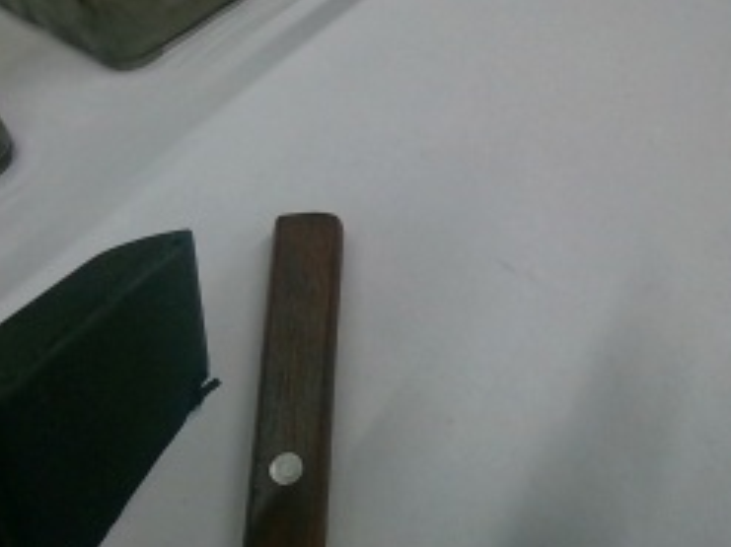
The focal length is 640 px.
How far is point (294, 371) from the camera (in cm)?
12.9
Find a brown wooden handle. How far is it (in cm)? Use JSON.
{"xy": [288, 507], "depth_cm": 11.3}
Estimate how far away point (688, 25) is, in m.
0.236
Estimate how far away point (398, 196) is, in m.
0.173
